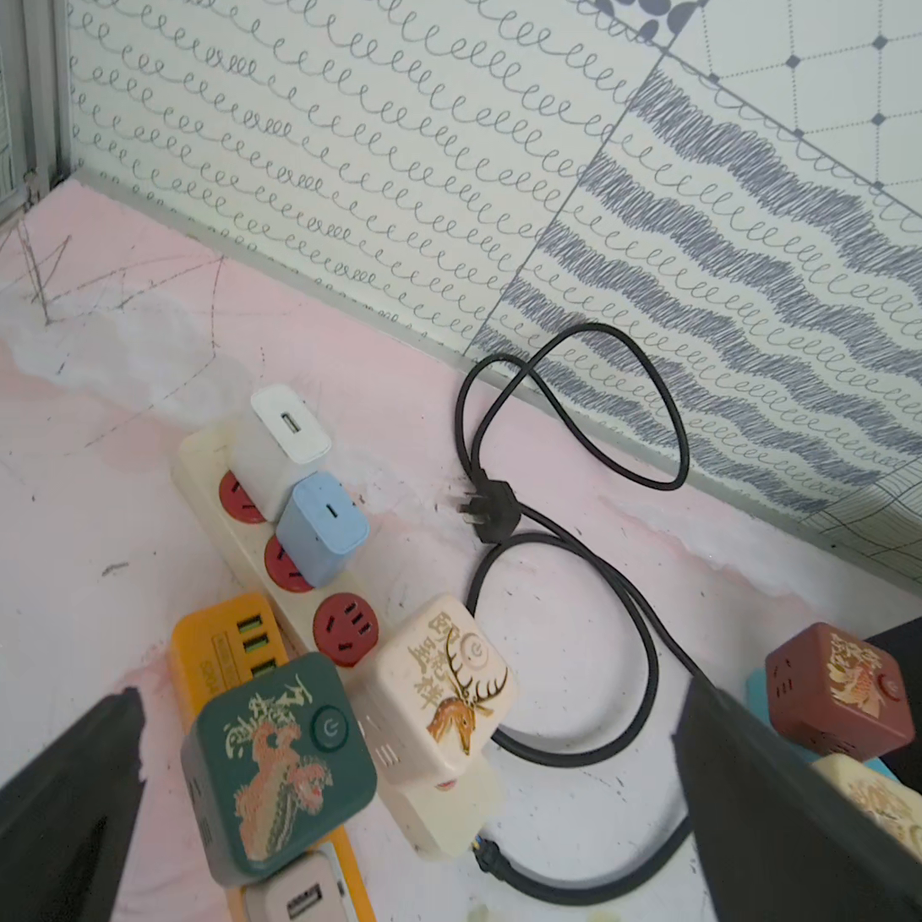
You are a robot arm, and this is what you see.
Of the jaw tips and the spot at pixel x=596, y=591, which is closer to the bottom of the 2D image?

the jaw tips

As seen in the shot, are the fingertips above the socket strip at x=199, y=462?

no

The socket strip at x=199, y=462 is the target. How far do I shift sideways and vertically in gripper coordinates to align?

left: 12.6 centimetres, down: 9.1 centimetres

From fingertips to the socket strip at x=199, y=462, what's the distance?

27.0 centimetres

